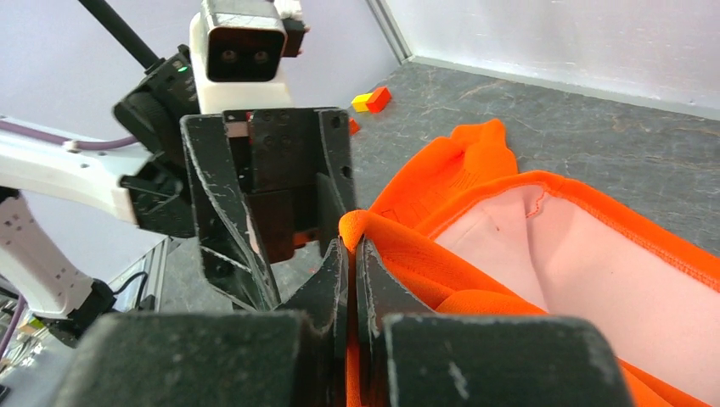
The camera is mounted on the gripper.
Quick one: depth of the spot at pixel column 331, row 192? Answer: 22.0 cm
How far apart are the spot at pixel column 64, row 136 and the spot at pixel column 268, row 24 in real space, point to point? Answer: 26.1 cm
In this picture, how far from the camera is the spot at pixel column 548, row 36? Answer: 48.5 cm
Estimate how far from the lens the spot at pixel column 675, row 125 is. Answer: 35.7 cm
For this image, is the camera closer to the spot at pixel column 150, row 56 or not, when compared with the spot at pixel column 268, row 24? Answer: no
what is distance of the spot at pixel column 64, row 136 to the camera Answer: 33.1 cm
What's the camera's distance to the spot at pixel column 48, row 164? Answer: 31.4 cm
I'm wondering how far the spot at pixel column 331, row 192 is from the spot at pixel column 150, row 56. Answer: 28.4 cm
